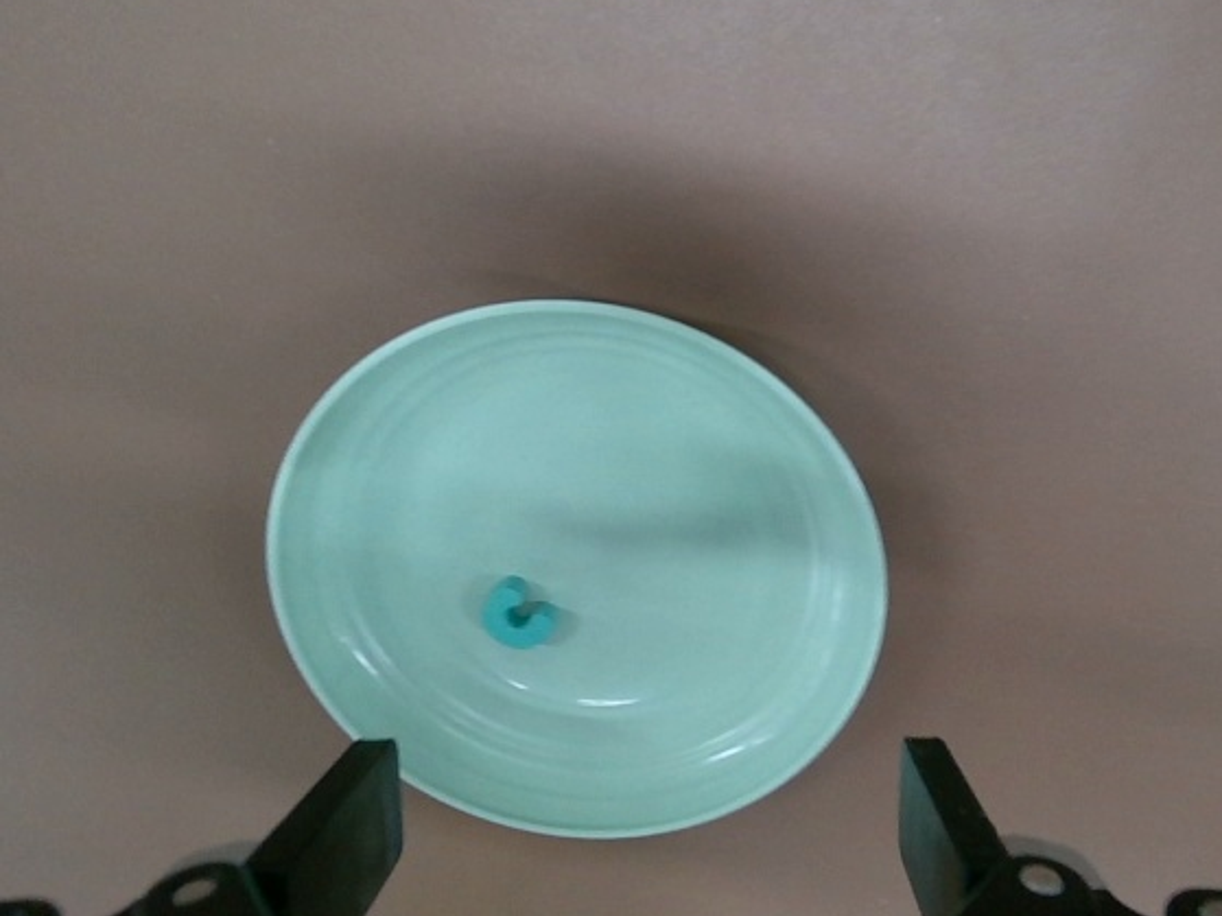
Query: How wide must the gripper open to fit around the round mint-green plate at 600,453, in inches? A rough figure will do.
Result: Roughly 8 in.
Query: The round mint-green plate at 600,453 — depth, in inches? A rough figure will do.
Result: Roughly 11 in.
